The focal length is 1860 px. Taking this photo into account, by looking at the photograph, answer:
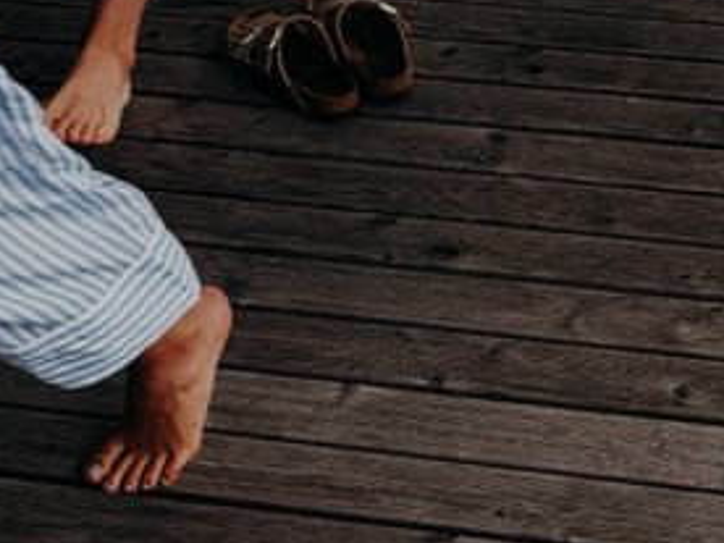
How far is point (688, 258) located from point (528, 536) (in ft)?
1.57

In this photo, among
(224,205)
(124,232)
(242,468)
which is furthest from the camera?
(224,205)

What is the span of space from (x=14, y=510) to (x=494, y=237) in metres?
0.66

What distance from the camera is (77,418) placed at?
6.67 feet

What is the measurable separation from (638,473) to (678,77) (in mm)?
724

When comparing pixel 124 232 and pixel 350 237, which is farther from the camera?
pixel 350 237

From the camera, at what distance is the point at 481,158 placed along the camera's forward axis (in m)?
2.34

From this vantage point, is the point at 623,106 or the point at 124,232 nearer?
the point at 124,232

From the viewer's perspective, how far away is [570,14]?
8.43ft

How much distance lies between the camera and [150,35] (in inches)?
102

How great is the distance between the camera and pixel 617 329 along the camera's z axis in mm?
2076

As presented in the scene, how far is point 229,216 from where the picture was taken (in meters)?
2.28

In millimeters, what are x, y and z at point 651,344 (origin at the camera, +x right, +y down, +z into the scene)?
(322, 82, 2055)

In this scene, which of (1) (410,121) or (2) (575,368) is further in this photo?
(1) (410,121)

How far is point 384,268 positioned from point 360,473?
13.1 inches

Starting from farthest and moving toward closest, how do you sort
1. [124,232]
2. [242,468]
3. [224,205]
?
1. [224,205]
2. [242,468]
3. [124,232]

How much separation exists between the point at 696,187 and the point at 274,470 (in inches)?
26.6

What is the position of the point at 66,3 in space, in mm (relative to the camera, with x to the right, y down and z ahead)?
(-421, -382, 2675)

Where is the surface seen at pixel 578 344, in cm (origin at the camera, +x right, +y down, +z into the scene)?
(24, 8, 206)

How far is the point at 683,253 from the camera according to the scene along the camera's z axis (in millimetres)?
2178

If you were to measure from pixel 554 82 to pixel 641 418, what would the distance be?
63 cm

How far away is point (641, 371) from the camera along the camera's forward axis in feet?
6.63

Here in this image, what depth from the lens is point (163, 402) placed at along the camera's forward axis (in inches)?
74.9
